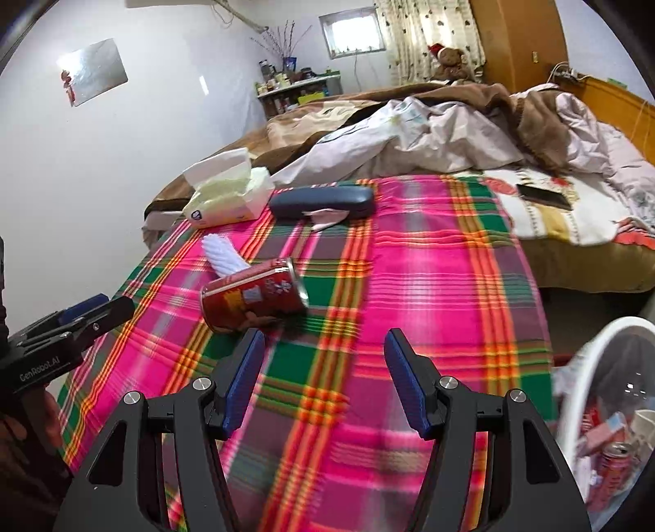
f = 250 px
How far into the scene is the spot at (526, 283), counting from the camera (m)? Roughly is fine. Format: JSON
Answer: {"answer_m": 0.18}
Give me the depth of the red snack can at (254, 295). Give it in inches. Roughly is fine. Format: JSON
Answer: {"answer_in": 8}
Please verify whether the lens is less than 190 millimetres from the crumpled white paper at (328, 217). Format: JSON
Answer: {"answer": false}
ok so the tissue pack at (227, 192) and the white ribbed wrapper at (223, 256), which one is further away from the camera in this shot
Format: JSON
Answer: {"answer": "tissue pack"}
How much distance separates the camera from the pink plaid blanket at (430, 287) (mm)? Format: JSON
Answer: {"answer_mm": 207}
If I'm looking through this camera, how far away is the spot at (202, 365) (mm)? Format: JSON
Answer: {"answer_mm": 207}
